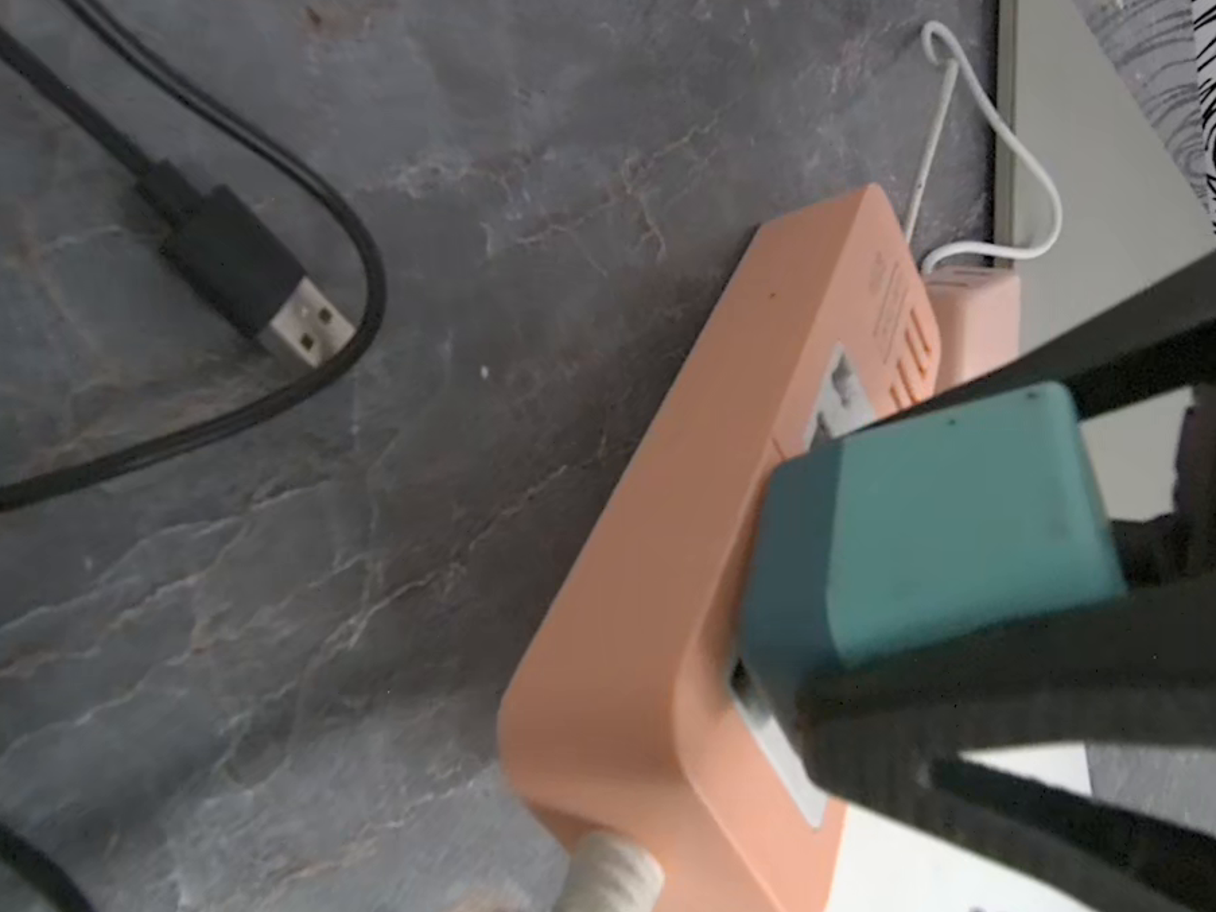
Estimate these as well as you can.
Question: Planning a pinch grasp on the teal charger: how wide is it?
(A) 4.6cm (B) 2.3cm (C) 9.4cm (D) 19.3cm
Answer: (A) 4.6cm

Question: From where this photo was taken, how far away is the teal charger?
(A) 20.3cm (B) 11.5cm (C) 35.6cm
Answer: (B) 11.5cm

